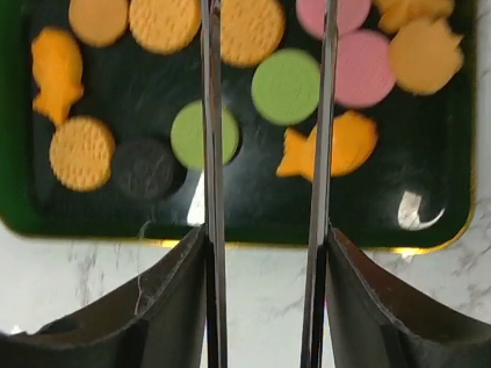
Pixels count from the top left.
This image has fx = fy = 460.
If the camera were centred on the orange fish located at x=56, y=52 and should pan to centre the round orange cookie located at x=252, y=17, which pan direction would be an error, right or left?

left

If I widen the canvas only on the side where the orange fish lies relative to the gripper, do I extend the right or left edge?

left

